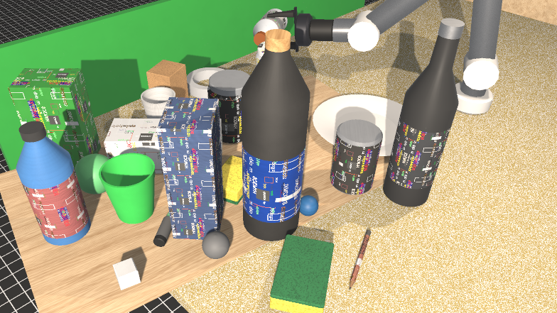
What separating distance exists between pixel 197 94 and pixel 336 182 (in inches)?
15.89

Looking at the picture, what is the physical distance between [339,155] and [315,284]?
9.06 inches

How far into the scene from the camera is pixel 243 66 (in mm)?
1144

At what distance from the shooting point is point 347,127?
748mm

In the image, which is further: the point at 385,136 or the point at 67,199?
the point at 385,136

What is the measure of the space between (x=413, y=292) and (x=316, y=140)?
363 millimetres

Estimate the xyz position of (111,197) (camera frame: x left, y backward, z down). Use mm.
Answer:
(248, -675, 61)

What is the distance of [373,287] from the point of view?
638mm

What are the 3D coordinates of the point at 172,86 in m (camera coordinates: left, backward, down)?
(0.216, -0.929, -0.142)

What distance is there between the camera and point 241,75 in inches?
33.59

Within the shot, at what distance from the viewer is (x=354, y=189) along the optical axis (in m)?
0.770

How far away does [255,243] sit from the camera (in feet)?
2.267

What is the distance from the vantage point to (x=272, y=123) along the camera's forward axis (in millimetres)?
563

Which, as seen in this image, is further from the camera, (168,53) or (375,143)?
(168,53)

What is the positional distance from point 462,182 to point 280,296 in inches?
16.68

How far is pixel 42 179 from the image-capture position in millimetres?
594

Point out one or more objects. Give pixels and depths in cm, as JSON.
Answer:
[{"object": "sponge", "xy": [302, 277], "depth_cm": 61.0}, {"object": "bottle", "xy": [425, 123], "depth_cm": 66.6}, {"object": "cube", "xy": [126, 273], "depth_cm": 60.5}, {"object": "pencil", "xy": [359, 258], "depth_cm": 66.9}]

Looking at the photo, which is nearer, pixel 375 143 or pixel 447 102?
pixel 447 102
